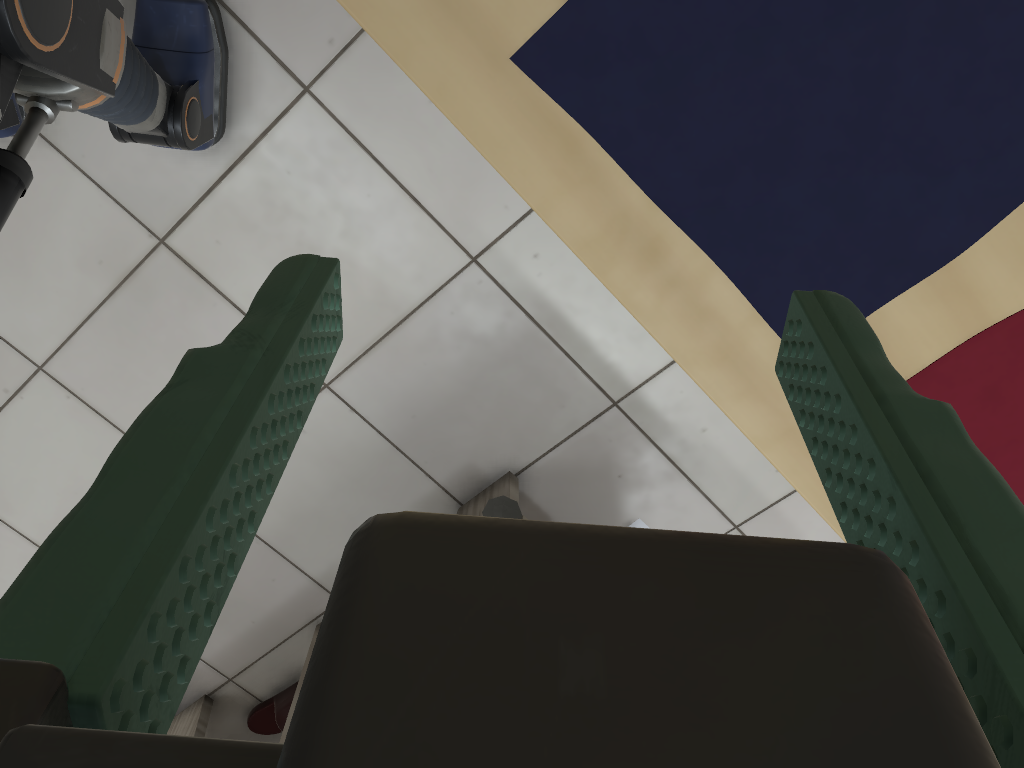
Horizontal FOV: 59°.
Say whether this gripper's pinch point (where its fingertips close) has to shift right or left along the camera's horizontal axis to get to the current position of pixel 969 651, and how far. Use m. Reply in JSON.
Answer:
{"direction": "right", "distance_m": 0.037}

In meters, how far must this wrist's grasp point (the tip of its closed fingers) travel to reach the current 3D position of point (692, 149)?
0.217

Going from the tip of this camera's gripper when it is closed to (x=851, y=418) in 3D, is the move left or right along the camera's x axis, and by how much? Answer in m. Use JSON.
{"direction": "right", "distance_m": 0.039}

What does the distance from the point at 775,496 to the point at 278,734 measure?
3.393 feet

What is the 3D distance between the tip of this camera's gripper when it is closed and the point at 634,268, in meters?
0.226

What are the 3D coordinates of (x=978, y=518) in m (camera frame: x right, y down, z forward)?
(0.054, 0.016, 0.106)

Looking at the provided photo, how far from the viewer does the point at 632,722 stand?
0.128 ft

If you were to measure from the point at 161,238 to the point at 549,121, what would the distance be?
39.64 inches

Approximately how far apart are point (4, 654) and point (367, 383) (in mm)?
1261

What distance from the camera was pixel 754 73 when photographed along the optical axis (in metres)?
0.344

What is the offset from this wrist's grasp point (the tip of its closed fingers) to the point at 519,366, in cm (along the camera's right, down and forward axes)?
(0.2, -1.2, 113.7)

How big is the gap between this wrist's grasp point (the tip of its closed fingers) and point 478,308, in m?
1.099

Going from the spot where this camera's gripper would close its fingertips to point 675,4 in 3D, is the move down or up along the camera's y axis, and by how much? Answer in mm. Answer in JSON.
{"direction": "up", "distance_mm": 126}

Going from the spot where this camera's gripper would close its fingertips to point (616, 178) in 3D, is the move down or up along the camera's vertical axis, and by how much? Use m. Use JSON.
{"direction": "up", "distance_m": 0.070}

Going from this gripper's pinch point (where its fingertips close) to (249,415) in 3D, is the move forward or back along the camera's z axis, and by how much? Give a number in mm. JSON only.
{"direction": "back", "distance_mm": 51}

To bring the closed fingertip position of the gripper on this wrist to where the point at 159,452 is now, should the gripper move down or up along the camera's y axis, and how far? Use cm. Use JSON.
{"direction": "down", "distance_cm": 2.1}

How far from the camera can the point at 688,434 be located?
4.428 ft

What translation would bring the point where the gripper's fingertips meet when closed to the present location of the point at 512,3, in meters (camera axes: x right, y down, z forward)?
(-0.009, -0.128, 0.169)

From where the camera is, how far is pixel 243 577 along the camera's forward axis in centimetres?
153.2

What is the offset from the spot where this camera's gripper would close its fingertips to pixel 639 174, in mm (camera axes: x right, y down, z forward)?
(42, -71, 198)
